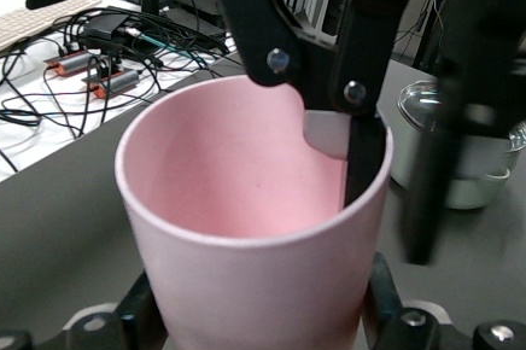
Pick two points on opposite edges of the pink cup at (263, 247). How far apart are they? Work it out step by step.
Physical span ≈ 5.7 cm
Edge pixels: (130, 221), (369, 268)
Apparent span = sqrt((369 - 130)^2 + (268 - 221)^2) = 244 px
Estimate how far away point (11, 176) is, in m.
0.692
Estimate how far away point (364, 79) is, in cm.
11.0
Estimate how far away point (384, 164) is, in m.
0.110
